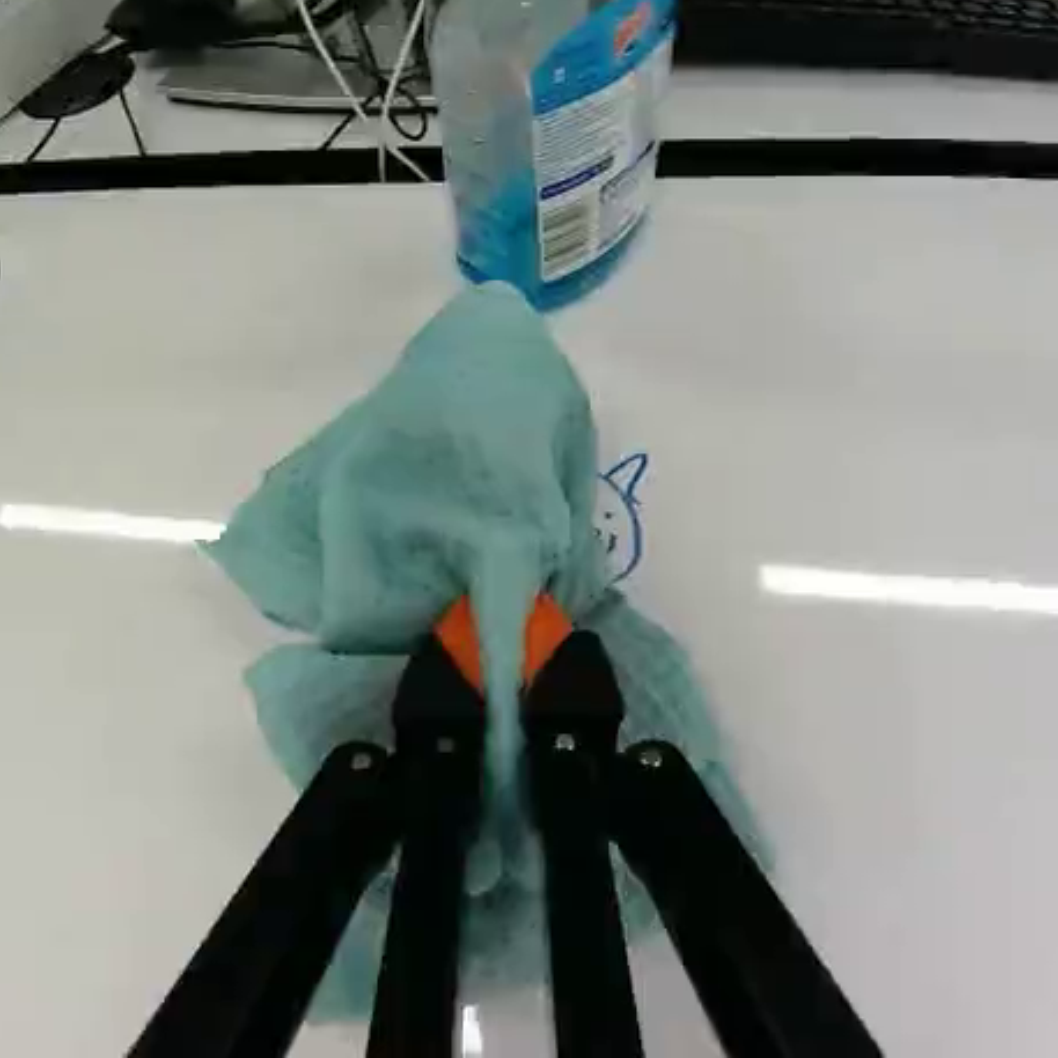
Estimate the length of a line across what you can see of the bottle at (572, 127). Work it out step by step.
Actual span: about 9.1 cm
Endpoints: (443, 127), (654, 127)
Apparent span = 654 - 443 = 211 px
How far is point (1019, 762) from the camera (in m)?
0.182
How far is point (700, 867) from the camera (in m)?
0.100
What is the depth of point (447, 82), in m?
0.208
